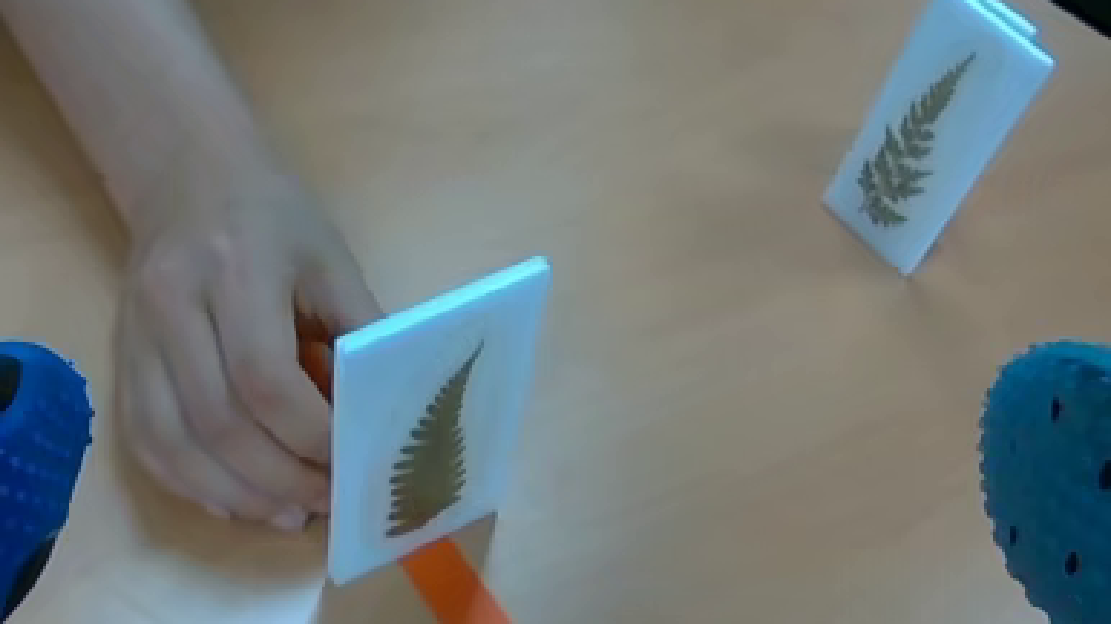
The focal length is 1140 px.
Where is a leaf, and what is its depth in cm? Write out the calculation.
Location: (893, 173)
Edges: (872, 219), (947, 69)
Size in the image = sqrt((947 - 872)**2 + (219 - 69)**2) = 168 px
Actual size ~ 7.1 cm
Distance = focal length * actual size / size in the image = 1140 * 7.1 / 168 = 48.2 cm
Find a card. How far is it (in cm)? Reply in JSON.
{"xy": [433, 383], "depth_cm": 30.3}
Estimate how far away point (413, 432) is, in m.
0.313
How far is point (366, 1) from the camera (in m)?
0.555
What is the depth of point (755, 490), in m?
0.393
